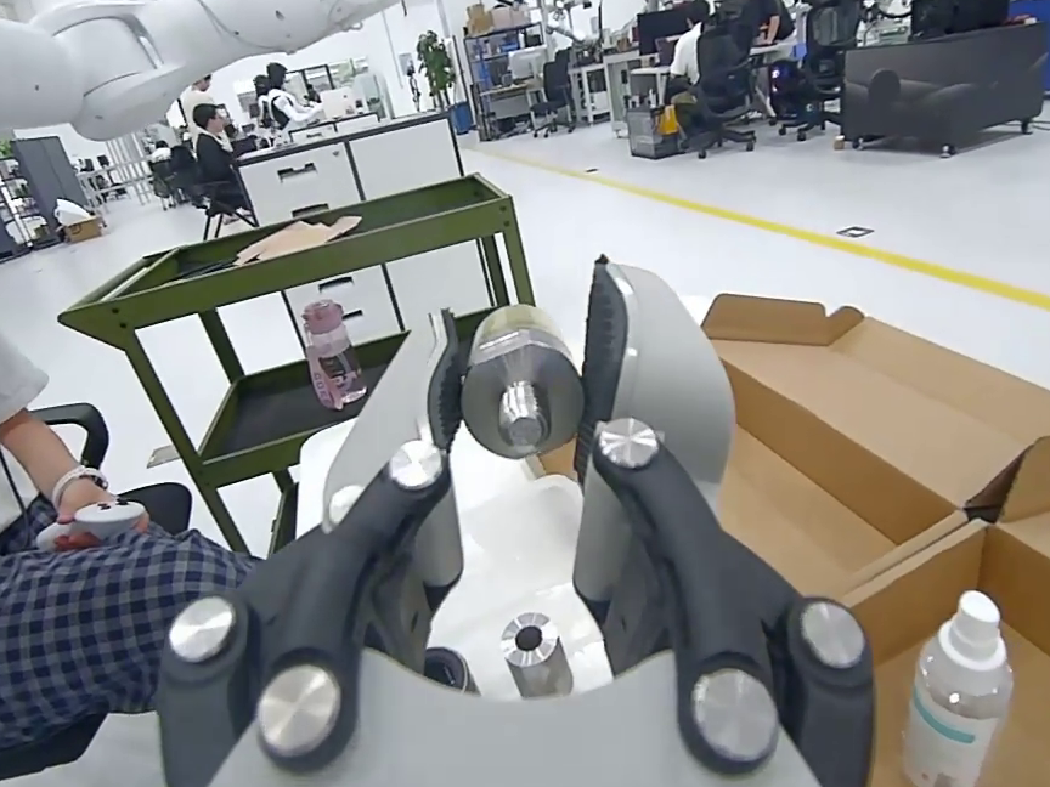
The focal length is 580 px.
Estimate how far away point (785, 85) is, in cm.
431.9
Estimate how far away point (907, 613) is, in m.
0.33
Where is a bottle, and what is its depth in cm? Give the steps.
Pixel: (953, 697)
Edge pixels: (912, 687), (1008, 708)
Apparent size = sqrt((1008 - 912)**2 + (708 - 687)**2) = 98 px
Actual size ~ 3.9 cm
Depth = focal length * actual size / apparent size = 580 * 3.9 / 98 = 23.1 cm
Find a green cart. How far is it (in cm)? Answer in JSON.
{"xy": [320, 267], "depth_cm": 93.2}
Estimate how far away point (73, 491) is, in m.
0.68
